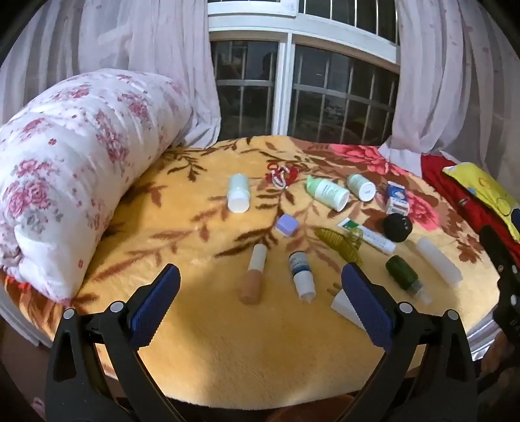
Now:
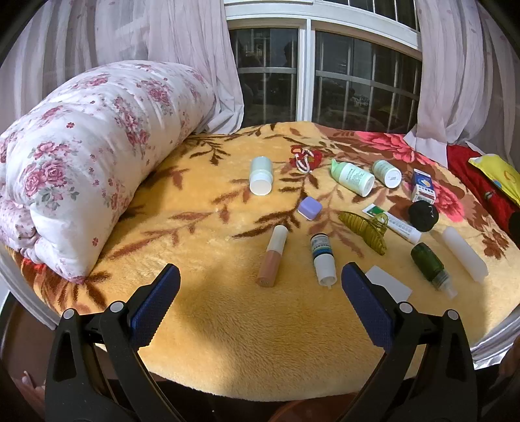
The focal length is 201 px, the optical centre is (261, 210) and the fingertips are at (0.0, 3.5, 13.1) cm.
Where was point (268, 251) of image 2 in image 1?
[249, 270]
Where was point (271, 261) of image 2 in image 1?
[253, 280]
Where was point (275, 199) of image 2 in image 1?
[253, 216]
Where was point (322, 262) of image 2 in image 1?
[301, 279]
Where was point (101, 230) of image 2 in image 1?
[86, 252]
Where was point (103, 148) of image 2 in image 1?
[85, 167]
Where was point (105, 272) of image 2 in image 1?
[92, 293]
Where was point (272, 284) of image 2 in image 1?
[256, 302]
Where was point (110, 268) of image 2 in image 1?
[96, 289]
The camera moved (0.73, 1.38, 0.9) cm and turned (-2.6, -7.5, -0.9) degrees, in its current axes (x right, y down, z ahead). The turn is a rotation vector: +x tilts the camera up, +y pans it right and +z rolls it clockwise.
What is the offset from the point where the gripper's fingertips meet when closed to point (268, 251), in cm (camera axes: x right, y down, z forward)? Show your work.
Same point in image 1: (249, 270)
Lens distortion: too large to triangulate
Depth ≈ 21.0 cm
Right of the camera = (x - centre x) · depth / focal length = (268 - 261) · 21.0 / 201 = 0.7 cm
Down from the camera = (y - centre y) · depth / focal length = (251 - 210) · 21.0 / 201 = 4.3 cm
From the fingertips = (right, down, depth) - fingertips = (0.7, 4.3, 21.0) - (0.0, 3.5, 13.1) = (0.7, 0.8, 7.9) cm
Would closing now pinch that exact spot? no
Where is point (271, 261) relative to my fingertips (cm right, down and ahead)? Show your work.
Same point in image 1: (253, 280)
Lens distortion: small
Without the rotation = (253, 280) rotated by (2.6, 7.5, 0.9) degrees = (278, 270)
Disparity in y = 270 - 261 = 9 px, too small to triangulate
Depth ≈ 19.9 cm
Right of the camera = (x - centre x) · depth / focal length = (271 - 261) · 19.9 / 201 = 1.0 cm
Down from the camera = (y - centre y) · depth / focal length = (261 - 210) · 19.9 / 201 = 5.0 cm
From the fingertips = (right, down, depth) - fingertips = (1.0, 5.0, 19.9) - (0.0, 3.5, 13.1) = (1.0, 1.5, 6.8) cm
Would closing now pinch that exact spot? no
